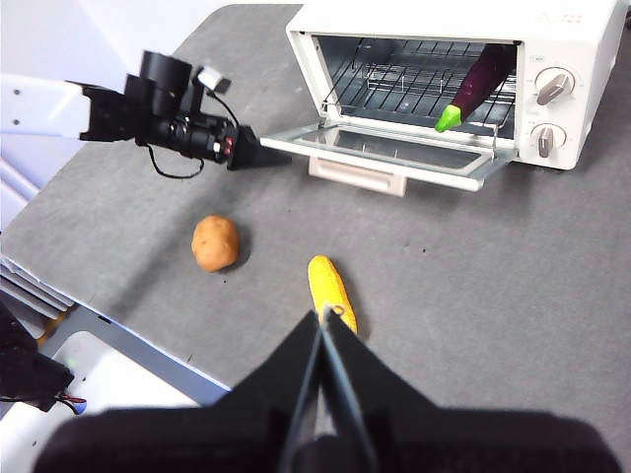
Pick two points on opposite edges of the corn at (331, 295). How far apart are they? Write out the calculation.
Physical size ≈ 4.0 cm
Edge pixels: (314, 302), (345, 291)
Size in pixels = sqrt((345 - 314)^2 + (302 - 291)^2) = 33 px
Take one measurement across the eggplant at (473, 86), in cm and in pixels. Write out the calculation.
Physical size ≈ 3.5 cm
Edge pixels: (463, 79), (487, 96)
Size in pixels = sqrt((487 - 463)^2 + (96 - 79)^2) = 29 px
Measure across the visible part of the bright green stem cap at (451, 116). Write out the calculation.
Physical size ≈ 3.1 cm
Edge pixels: (444, 130), (457, 107)
Size in pixels = sqrt((457 - 444)^2 + (130 - 107)^2) = 26 px
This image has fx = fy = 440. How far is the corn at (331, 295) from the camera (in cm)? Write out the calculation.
Distance from the camera = focal length * physical size / size in pixels = 440 * 4.0 / 33 = 53.3 cm
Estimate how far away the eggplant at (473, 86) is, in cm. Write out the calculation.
Distance from the camera = focal length * physical size / size in pixels = 440 * 3.5 / 29 = 53.1 cm
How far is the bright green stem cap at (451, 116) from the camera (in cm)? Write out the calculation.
Distance from the camera = focal length * physical size / size in pixels = 440 * 3.1 / 26 = 52.5 cm
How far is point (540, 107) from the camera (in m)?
0.479
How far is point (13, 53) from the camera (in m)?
1.287
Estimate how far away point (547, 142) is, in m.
0.498
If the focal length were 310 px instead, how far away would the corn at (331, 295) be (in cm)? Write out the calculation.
Distance from the camera = focal length * physical size / size in pixels = 310 * 4.0 / 33 = 37.6 cm
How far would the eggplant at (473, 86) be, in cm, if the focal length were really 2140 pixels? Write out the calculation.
Distance from the camera = focal length * physical size / size in pixels = 2140 * 3.5 / 29 = 258.3 cm
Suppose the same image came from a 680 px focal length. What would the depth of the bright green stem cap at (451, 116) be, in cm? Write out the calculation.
Distance from the camera = focal length * physical size / size in pixels = 680 * 3.1 / 26 = 81.1 cm
